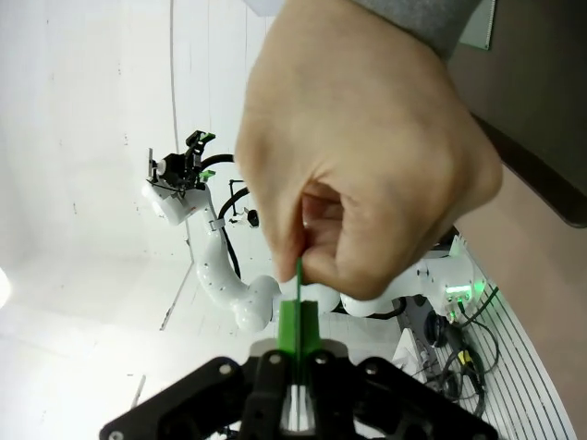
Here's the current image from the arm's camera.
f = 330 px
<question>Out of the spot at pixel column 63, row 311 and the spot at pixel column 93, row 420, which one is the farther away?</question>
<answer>The spot at pixel column 63, row 311.</answer>
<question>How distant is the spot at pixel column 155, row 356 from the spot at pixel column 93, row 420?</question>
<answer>0.86 m.</answer>
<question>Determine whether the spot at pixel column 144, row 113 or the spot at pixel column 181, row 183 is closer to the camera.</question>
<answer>The spot at pixel column 181, row 183.</answer>
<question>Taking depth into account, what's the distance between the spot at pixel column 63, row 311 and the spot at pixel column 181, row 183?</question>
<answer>3.26 m.</answer>
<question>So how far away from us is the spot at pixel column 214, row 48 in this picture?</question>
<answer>2.72 m.</answer>
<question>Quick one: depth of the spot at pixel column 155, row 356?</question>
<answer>2.64 m.</answer>
